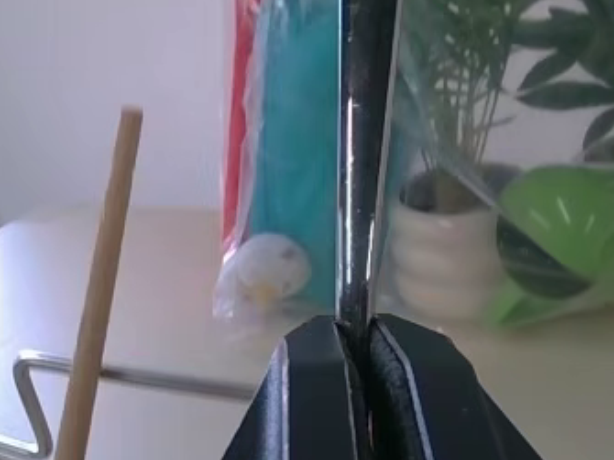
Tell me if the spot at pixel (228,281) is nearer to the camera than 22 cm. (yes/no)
no

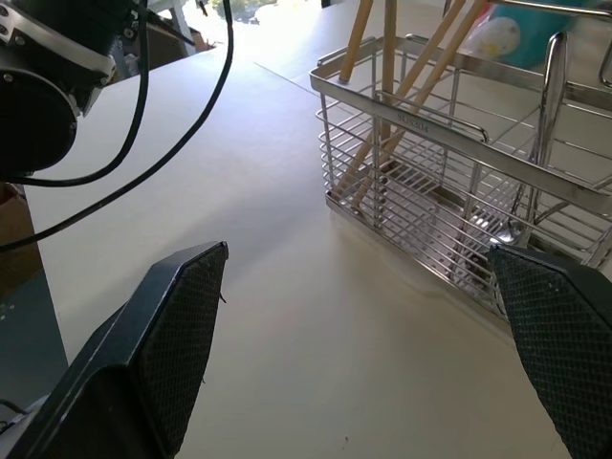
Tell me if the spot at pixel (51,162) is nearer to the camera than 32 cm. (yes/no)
yes

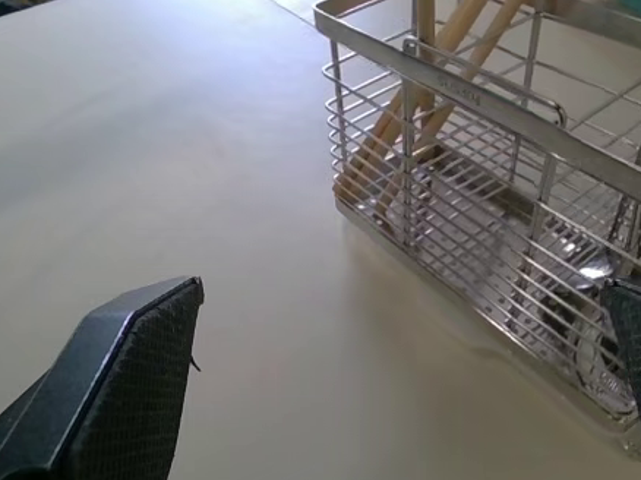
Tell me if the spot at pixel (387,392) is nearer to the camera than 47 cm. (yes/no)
yes

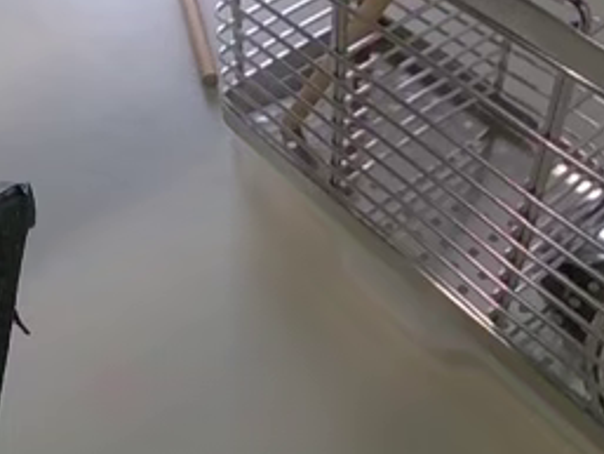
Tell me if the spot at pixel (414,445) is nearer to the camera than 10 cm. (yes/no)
no

